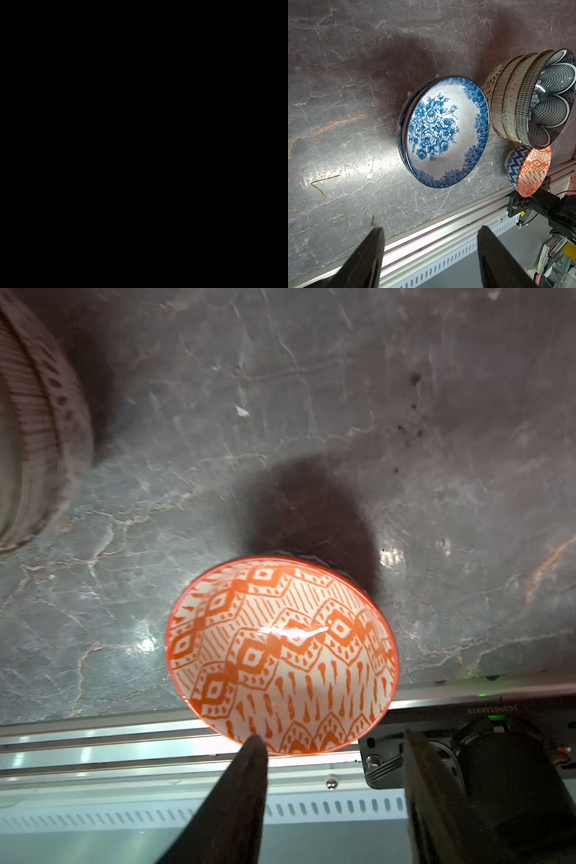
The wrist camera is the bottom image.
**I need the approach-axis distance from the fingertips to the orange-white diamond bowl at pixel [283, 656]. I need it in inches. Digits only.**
4.2

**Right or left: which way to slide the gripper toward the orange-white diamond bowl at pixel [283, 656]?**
left

